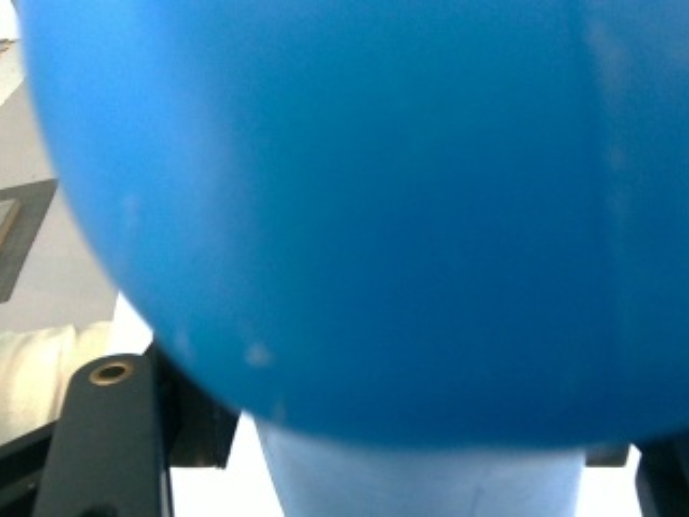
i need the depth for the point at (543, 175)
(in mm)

around 45mm

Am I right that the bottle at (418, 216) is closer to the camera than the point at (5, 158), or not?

yes

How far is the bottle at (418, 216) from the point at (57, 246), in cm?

around 143.7cm

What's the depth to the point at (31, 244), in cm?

around 126.4cm

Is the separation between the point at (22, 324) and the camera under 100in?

yes

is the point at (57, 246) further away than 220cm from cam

no

